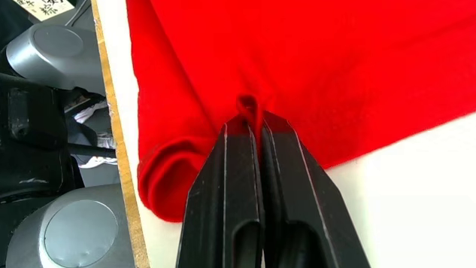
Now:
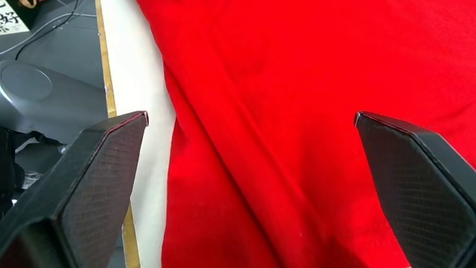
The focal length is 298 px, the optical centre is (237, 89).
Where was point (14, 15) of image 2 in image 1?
out of view
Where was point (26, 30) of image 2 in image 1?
[72, 7]
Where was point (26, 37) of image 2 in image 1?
[73, 13]
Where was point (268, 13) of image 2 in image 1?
out of view
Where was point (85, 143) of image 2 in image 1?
on the gripper
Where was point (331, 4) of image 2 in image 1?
out of view
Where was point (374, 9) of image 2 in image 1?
out of view
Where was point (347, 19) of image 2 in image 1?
out of view
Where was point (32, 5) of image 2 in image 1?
out of view
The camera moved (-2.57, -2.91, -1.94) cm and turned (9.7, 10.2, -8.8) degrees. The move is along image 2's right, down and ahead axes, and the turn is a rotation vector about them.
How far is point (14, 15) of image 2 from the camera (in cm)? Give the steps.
Same point in image 1: out of view, so can't triangulate
Estimated depth ≈ 118.3 cm
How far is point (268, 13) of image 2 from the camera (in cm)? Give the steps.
Same point in image 1: out of view, so can't triangulate
Estimated depth ≈ 20.5 cm
